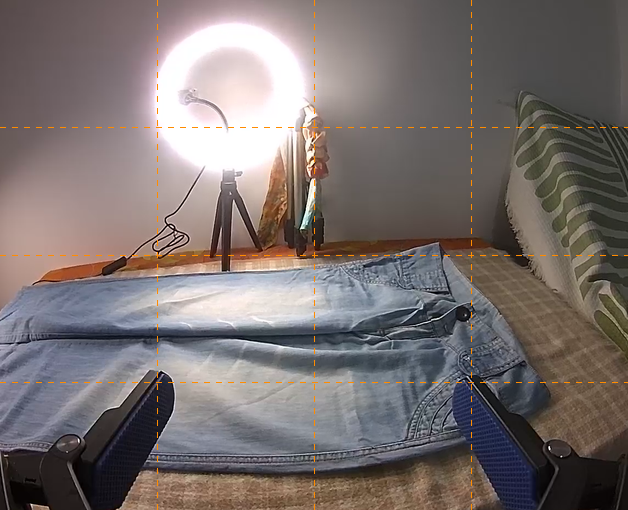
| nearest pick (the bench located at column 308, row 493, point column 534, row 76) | The bench located at column 308, row 493 |
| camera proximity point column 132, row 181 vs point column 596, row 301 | Point column 596, row 301 |
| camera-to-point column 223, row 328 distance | 460 millimeters |
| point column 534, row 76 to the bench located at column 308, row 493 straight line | 1004 millimeters |
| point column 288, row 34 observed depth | 573 millimeters |
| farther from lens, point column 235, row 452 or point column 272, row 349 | Point column 272, row 349 |
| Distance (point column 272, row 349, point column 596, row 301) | 589 millimeters |
